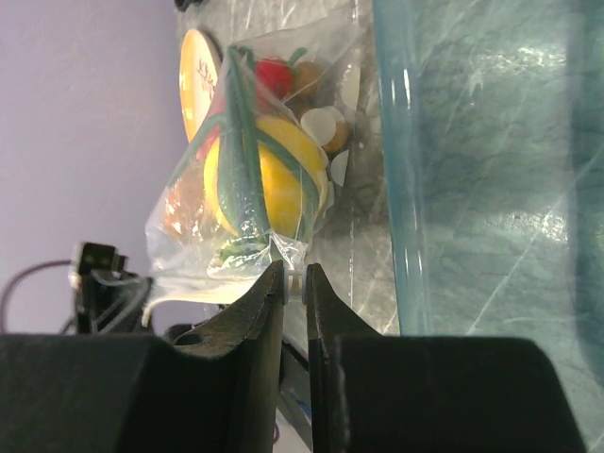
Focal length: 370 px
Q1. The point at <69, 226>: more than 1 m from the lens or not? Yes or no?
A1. no

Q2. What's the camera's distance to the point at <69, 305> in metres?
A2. The camera is 0.703 m from the point at <69, 305>.

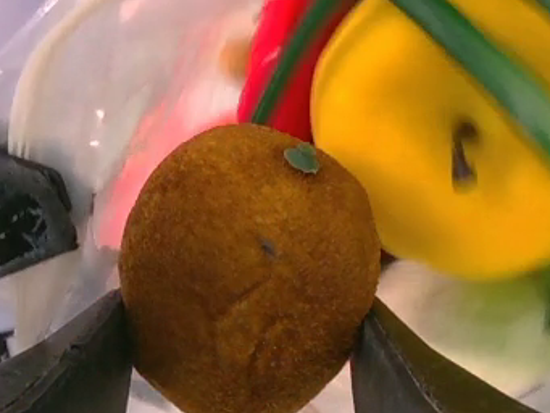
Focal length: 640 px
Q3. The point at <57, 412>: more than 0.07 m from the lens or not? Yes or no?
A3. yes

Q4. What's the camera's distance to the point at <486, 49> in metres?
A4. The camera is 0.134 m from the point at <486, 49>.

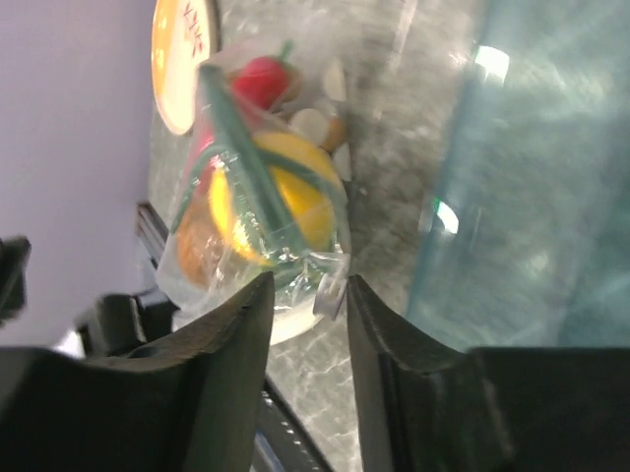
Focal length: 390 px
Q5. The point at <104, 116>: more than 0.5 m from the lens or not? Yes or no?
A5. yes

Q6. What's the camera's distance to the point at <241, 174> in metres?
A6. The camera is 0.191 m from the point at <241, 174>.

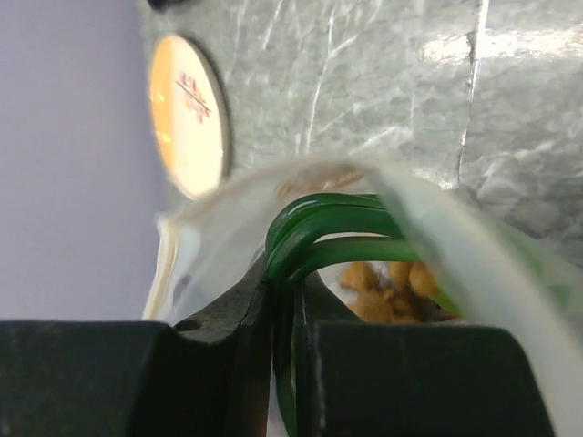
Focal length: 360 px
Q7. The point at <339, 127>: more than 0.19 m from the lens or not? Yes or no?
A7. yes

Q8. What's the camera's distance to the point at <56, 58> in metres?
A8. The camera is 0.496 m from the point at <56, 58>.

